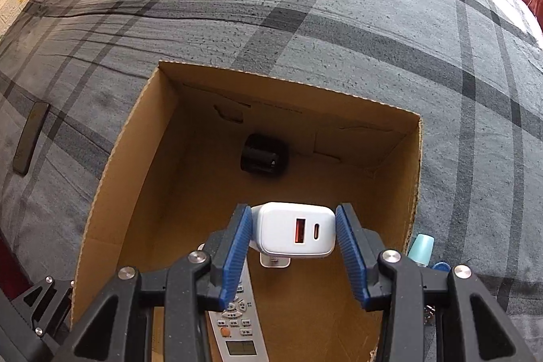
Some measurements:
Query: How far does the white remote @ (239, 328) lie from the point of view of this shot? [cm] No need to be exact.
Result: Looks like 18 cm.
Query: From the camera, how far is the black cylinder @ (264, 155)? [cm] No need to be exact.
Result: It's about 23 cm away.
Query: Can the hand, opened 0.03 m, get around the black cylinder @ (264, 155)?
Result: No.
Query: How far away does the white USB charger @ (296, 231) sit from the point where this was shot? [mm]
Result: It's roughly 106 mm from the lens.
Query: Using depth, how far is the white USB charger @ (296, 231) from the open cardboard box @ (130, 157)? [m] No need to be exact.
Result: The distance is about 0.14 m.
